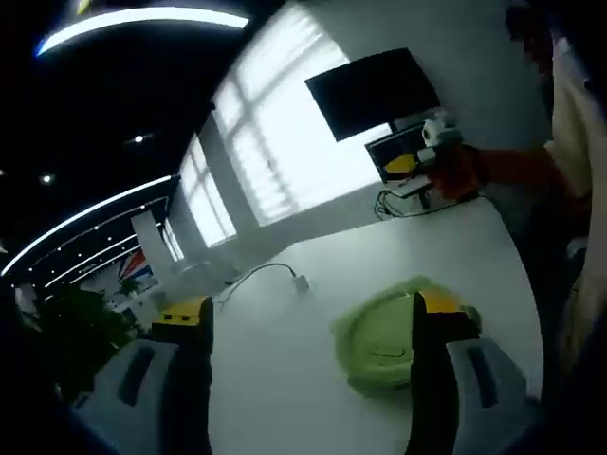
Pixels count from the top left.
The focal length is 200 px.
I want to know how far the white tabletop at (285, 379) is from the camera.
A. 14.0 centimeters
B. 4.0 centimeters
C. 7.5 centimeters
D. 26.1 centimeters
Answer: D.
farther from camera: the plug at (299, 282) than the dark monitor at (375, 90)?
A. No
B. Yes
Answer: A.
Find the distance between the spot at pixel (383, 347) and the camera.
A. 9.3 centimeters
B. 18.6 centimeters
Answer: B.
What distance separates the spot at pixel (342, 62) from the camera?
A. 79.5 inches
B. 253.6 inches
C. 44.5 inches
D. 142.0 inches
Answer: C.
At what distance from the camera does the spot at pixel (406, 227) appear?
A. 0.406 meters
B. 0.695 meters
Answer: B.
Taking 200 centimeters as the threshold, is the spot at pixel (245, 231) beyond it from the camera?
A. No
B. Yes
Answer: B.
